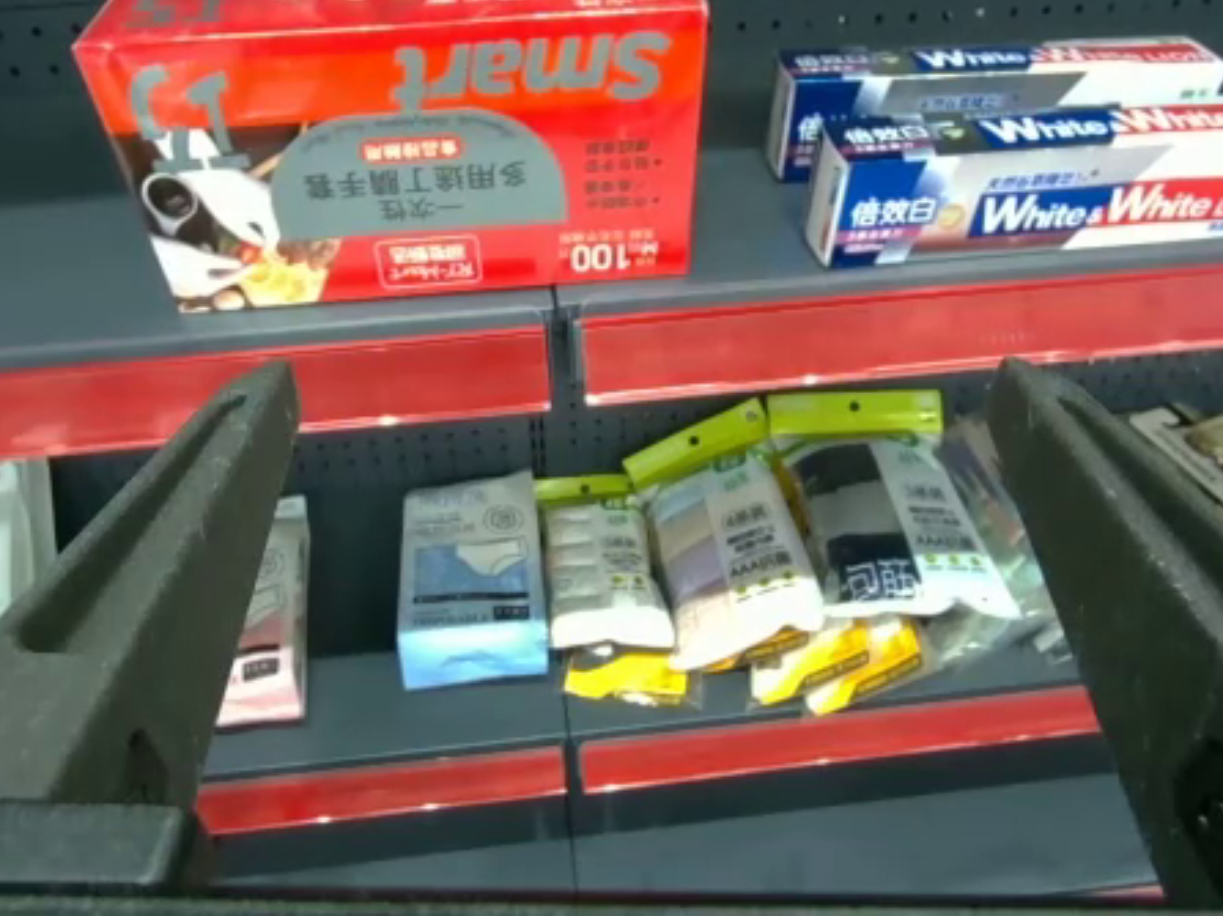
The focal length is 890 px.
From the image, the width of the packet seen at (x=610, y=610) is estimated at 91 millimeters.
